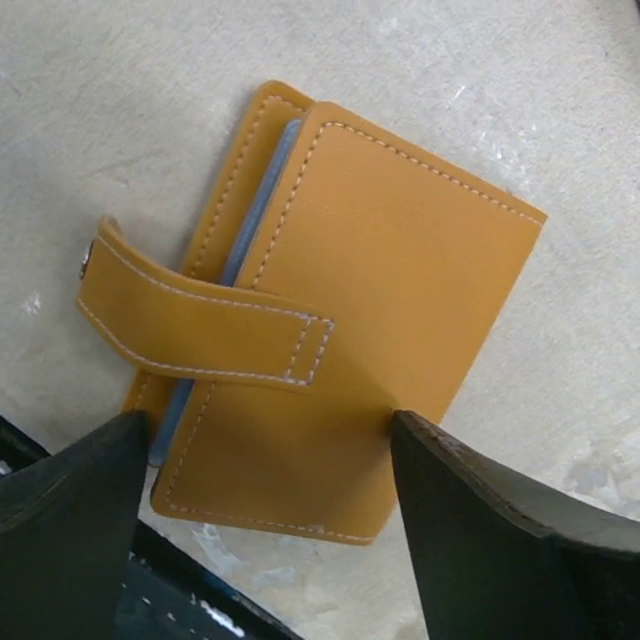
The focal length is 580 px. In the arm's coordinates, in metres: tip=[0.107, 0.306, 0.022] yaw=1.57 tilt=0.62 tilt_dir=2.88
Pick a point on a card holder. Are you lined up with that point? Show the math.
Card holder: pixel (342, 334)
Spot straight below the gripper: (268, 430)
Error right in the picture ≈ 0.016 m
Error up in the picture ≈ 0.027 m
Picture right, in the arm's axes = (cos(yaw), sin(yaw)) = (cos(1.57), sin(1.57)) = (0.001, 1.000)
Picture up, in the arm's axes = (-sin(yaw), cos(yaw)) = (-1.000, 0.001)
Move = error right * picture right + error up * picture up = 0.016 * (0.001, 1.000) + 0.027 * (-1.000, 0.001) = (-0.027, 0.016) m
New position = tip + move = (0.107, 0.306) + (-0.027, 0.016) = (0.080, 0.322) m
Length of the move = sqrt((-0.027)^2 + 0.016^2) = 0.031 m
Lined up (within 0.02 m)? 0.031 >= 0.02, so no
